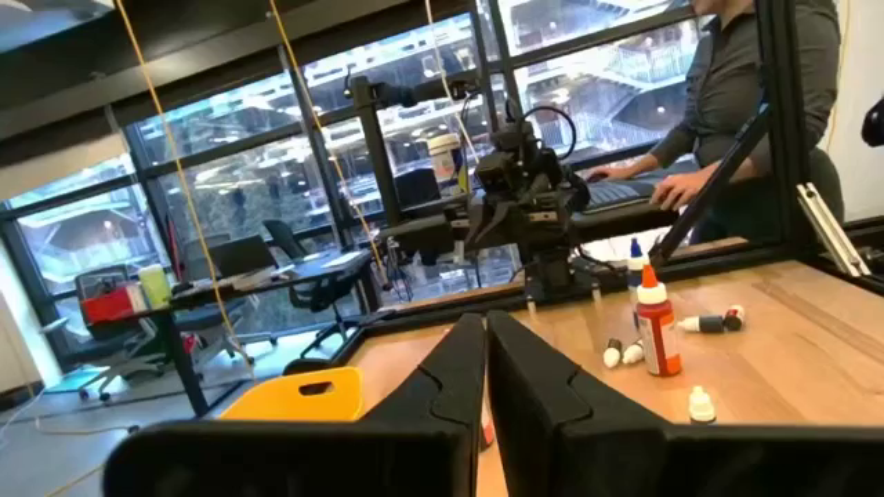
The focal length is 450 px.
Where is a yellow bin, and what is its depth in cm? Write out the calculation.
Position in the image: (278, 401)
Opposite edges: (245, 394), (361, 394)
Span in the image = 361 - 245 = 116 px
Physical span ≈ 12.8 cm
Depth = focal length · physical span / span in the image = 450 · 12.8 / 116 = 49.7 cm
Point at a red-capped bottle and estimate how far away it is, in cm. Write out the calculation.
Position in the image: (655, 312)
Opposite edges: (648, 265), (665, 375)
Span in the image = √((665 - 648)² + (375 - 265)²) = 111 px
Physical span ≈ 11.7 cm
Depth = focal length · physical span / span in the image = 450 · 11.7 / 111 = 47.4 cm
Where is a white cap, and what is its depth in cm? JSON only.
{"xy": [700, 407], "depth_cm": 39.0}
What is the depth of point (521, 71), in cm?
314.7
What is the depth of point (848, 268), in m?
0.578
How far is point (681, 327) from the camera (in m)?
0.555
